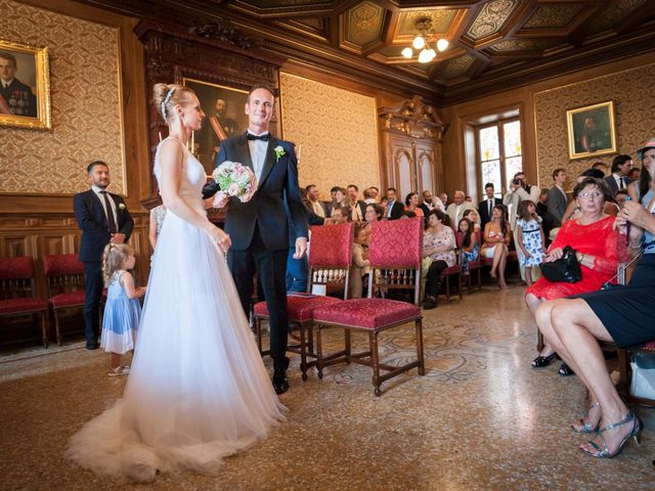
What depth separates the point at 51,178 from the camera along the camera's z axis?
506 cm

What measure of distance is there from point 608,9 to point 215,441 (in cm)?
955

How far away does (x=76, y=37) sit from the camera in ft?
17.4

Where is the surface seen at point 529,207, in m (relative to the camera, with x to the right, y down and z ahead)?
(2.66, -0.51, 5.80)

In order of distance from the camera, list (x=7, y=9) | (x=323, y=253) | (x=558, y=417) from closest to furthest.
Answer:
(x=558, y=417)
(x=323, y=253)
(x=7, y=9)

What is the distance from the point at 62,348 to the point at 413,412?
372cm

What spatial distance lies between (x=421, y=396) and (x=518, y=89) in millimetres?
9524

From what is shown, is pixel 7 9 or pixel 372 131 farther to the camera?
pixel 372 131

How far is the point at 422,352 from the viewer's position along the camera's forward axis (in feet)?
9.36

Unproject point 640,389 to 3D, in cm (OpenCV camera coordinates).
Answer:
(148, 68, 209)

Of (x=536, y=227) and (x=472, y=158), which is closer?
(x=536, y=227)

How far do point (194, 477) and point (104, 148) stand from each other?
4809 millimetres

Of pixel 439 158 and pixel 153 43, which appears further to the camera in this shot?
pixel 439 158

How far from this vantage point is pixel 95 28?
5445 millimetres

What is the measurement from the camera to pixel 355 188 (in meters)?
7.40

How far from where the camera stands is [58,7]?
17.0 feet

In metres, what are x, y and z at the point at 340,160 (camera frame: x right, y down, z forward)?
(0.25, -1.64, 8.48)

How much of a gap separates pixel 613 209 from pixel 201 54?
5308mm

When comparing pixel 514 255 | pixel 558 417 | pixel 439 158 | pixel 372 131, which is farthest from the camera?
pixel 439 158

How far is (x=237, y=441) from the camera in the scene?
1962 mm

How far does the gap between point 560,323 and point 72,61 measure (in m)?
5.83

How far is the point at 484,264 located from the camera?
7383 mm

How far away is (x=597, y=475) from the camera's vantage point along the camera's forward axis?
1.61 m
